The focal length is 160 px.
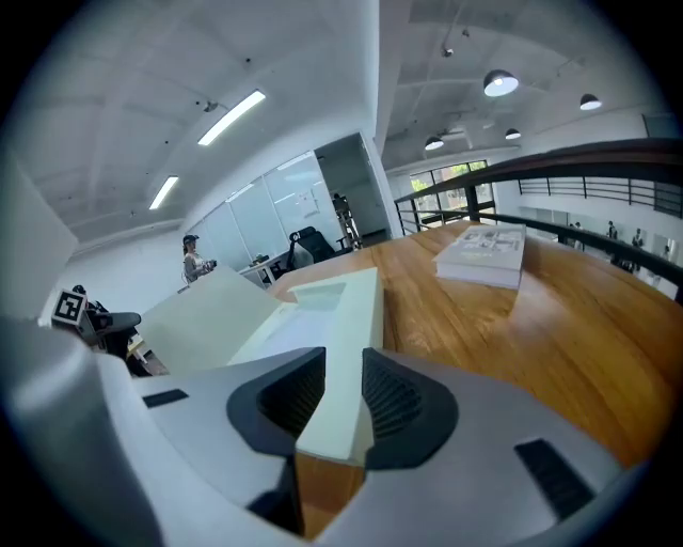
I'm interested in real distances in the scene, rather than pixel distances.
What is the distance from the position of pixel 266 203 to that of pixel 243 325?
3290mm

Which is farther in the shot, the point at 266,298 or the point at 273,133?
the point at 273,133

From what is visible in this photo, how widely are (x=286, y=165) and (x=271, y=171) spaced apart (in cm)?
34.7

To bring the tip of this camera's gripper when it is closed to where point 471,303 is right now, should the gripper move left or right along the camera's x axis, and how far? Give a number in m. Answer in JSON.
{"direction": "right", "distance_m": 0.210}

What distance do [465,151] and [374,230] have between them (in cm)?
441.6

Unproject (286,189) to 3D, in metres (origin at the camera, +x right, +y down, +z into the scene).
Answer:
(-1.091, -1.542, 2.841)

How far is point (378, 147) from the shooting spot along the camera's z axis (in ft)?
9.07

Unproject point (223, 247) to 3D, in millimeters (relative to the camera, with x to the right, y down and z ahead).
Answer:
(-3011, -546, 3494)

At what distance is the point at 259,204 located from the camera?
300.7cm

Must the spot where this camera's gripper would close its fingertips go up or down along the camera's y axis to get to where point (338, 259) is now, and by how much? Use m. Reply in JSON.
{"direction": "up", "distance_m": 0.102}

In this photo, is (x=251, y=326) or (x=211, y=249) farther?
(x=211, y=249)

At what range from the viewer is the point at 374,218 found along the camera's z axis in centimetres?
580.8

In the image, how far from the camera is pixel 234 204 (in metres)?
3.08

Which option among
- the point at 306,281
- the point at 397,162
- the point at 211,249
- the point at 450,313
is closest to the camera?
the point at 450,313

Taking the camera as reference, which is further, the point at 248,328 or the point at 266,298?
the point at 266,298

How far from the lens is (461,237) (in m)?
0.36

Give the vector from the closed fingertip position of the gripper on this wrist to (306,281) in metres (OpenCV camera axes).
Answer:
(-0.137, -0.002, 0.527)

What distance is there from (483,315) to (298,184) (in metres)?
3.26

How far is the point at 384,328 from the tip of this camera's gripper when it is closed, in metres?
0.17

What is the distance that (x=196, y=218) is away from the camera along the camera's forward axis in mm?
3344

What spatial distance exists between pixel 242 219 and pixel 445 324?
3.99 meters

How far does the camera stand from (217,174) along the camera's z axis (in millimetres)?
2867

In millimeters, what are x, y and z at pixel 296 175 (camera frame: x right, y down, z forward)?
(-881, -1765, 2728)

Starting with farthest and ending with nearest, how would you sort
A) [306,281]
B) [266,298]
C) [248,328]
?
1. [306,281]
2. [266,298]
3. [248,328]

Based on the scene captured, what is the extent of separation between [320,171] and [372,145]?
40.63 inches

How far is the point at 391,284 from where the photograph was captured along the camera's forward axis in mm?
377

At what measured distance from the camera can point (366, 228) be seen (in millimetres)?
5977
